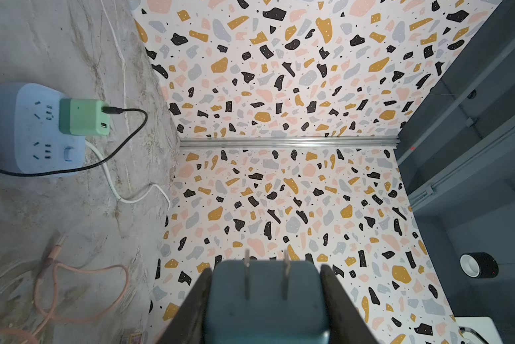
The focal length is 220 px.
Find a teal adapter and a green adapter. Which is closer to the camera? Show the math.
Teal adapter: at (265, 311), depth: about 7.2 cm
Green adapter: at (82, 117), depth: about 27.0 cm
Depths: 7.2 < 27.0
Closer: teal adapter
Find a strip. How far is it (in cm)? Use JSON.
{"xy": [26, 128], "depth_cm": 23.1}
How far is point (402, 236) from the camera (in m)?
0.858
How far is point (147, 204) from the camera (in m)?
0.578
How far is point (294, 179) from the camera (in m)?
0.913
